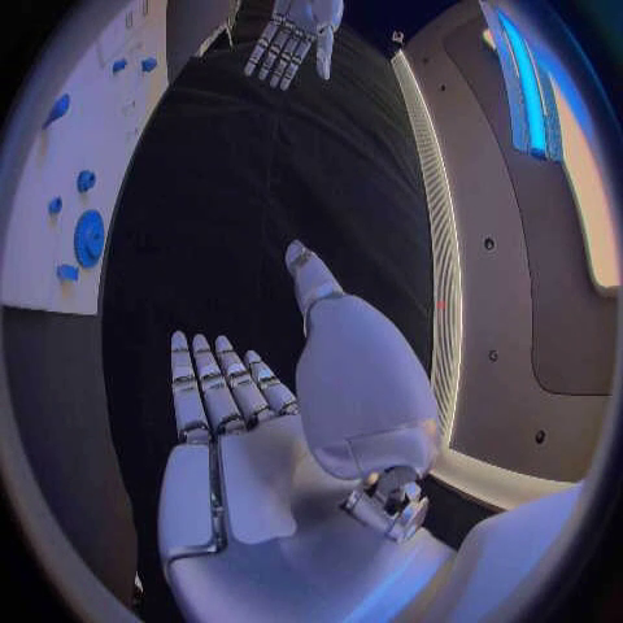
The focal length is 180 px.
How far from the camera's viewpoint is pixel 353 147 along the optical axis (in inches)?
31.52

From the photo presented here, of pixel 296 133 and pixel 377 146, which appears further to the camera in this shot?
pixel 377 146

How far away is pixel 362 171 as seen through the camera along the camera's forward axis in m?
0.82

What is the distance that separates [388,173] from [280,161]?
0.71 metres

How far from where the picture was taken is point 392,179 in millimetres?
917

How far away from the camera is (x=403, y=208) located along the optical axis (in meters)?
0.94

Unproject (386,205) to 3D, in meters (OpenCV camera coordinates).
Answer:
(0.455, -0.487, 0.875)

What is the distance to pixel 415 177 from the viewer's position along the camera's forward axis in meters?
1.05

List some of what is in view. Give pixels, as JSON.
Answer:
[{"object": "board", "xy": [51, 170]}]

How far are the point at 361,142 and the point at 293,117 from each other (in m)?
0.43

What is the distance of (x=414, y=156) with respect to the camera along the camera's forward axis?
108.1 centimetres

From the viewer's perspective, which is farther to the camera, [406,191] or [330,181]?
[406,191]

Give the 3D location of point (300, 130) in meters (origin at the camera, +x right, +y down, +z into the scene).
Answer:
(-0.034, -0.706, 0.671)

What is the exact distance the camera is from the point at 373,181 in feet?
2.77

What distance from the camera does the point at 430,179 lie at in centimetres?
107.9

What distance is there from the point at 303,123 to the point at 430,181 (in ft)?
3.70

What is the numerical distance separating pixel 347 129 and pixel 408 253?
706 millimetres
